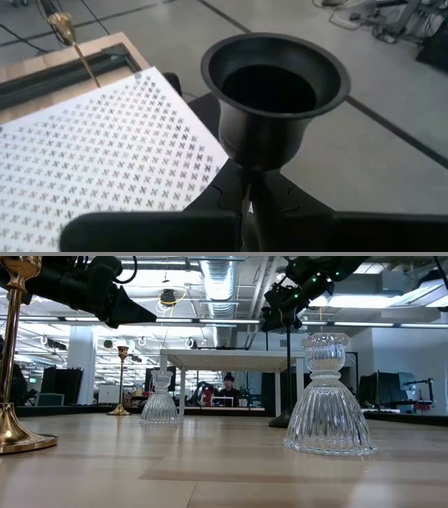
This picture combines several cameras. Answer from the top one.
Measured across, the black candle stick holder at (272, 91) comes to 1.6 inches.
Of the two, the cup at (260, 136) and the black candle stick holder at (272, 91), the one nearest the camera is the cup.
